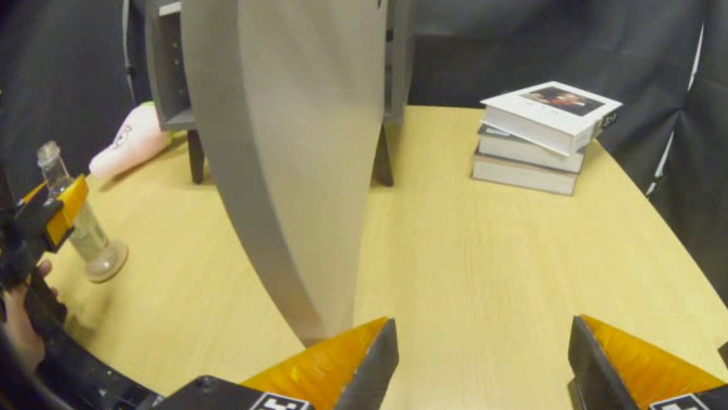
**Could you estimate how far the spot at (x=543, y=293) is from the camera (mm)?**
317 mm

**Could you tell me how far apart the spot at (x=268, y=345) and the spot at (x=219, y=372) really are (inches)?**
2.7 in

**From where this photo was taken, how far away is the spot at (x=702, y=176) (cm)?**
59.6 cm

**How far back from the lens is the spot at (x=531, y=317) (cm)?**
29.6 cm

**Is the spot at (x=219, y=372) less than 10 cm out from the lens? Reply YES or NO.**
NO

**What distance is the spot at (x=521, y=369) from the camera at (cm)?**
25.4 cm

